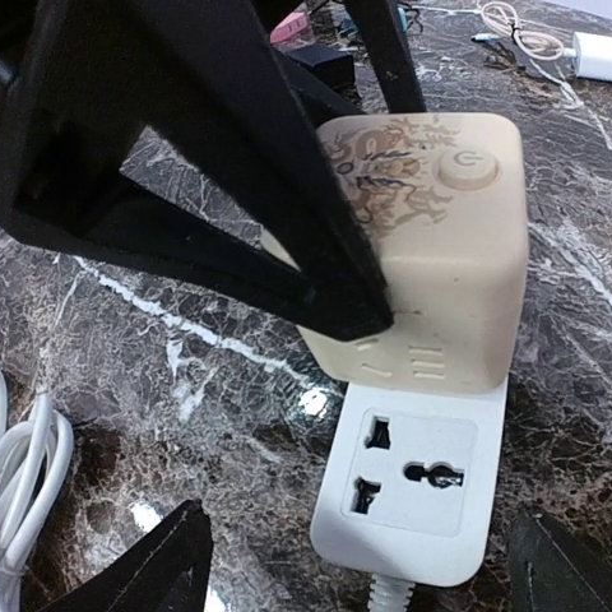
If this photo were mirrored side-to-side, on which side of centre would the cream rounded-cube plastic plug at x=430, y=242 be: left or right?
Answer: left
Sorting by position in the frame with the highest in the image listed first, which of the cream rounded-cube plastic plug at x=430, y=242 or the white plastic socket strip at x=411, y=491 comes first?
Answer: the cream rounded-cube plastic plug
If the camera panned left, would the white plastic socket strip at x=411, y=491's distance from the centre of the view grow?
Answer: yes
